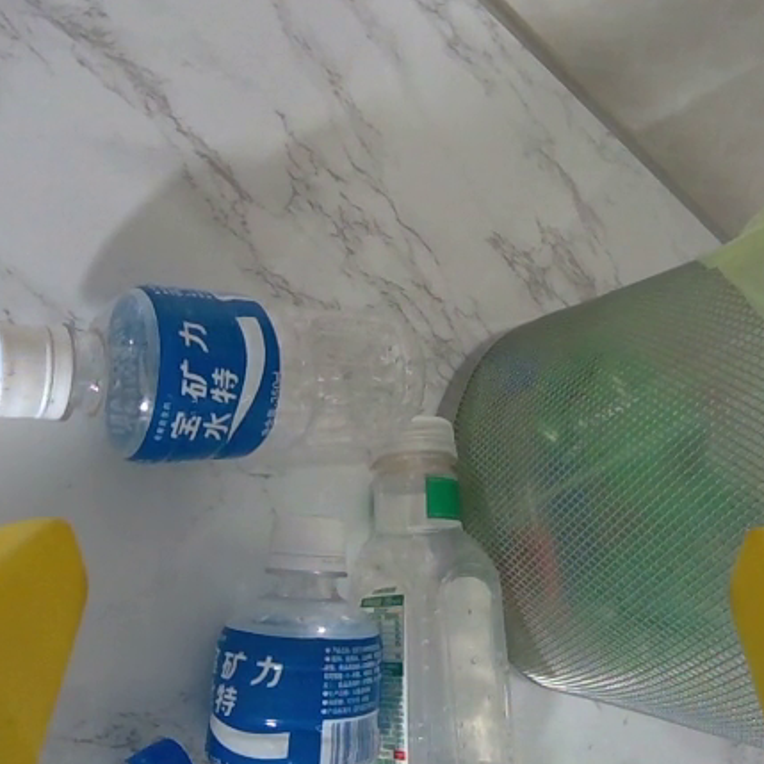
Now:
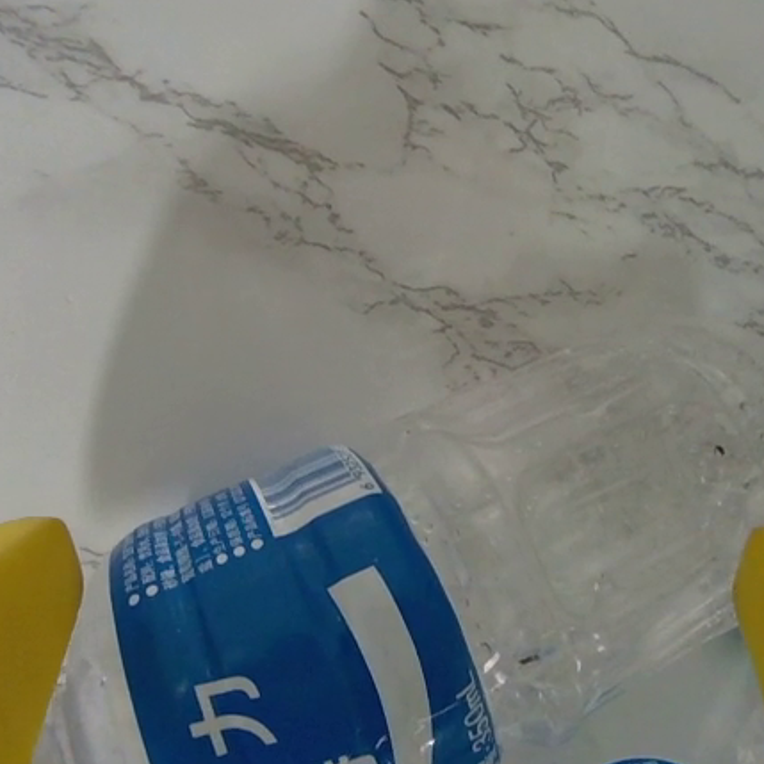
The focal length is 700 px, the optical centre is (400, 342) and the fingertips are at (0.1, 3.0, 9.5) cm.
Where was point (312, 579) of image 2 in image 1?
[231, 312]
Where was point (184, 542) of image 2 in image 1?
[176, 289]
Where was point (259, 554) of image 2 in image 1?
[211, 301]
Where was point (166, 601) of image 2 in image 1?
[171, 297]
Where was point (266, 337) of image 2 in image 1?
[193, 259]
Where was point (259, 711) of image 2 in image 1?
[204, 338]
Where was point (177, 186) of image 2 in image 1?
[178, 173]
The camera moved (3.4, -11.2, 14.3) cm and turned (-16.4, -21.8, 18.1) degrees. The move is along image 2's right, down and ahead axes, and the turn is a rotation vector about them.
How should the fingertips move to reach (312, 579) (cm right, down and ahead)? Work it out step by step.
Match in image 1: (231, 312)
Lens distortion: small
With the camera's turn undone = (231, 312) rotated by (16.4, 21.8, -18.1) degrees = (463, 121)
Disparity in y = 121 - 579 = -458 px
Pixels from centre = 121 - 342 = -221 px
Depth = (focal length · move down - pixels from centre · move ahead) / disparity = (700 · (-11.2) - (-221) · 14.3) / (-458) = (-7840 - (-3160.3)) / (-458) = -4679.7 / (-458) = 10.2 cm
Right of the camera = (x - centre x) · depth / focal length = (312 - 400) · 10.2 / 700 = -1.3 cm
Down from the camera = (y - centre y) · depth / focal length = (579 - 342) · 10.2 / 700 = 3.5 cm
Offset = (right, down, depth) - fingertips = (-1.3, 3.5, 10.2) - (0.1, 3.0, 9.5) = (-1.4, 0.5, 0.7) cm
Would closing now pinch that exact spot? yes
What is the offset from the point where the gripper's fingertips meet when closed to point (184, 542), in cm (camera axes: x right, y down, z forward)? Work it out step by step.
Match in image 1: (176, 289)
Lens distortion: small
With the camera's turn undone = (176, 289) rotated by (16.4, 21.8, -18.1) degrees = (405, 119)
Disparity in y = 119 - 542 = -423 px
Pixels from centre = 119 - 342 = -223 px
Depth = (focal length · move down - pixels from centre · move ahead) / disparity = (700 · (-11.2) - (-223) · 14.3) / (-423) = (-7840 - (-3188.9)) / (-423) = -4651.1 / (-423) = 11.0 cm
Right of the camera = (x - centre x) · depth / focal length = (184 - 400) · 11.0 / 700 = -3.4 cm
Down from the camera = (y - centre y) · depth / focal length = (542 - 342) · 11.0 / 700 = 3.1 cm
Offset = (right, down, depth) - fingertips = (-3.4, 3.1, 11.0) - (0.1, 3.0, 9.5) = (-3.5, 0.1, 1.5) cm
Would closing now pinch that exact spot? maybe
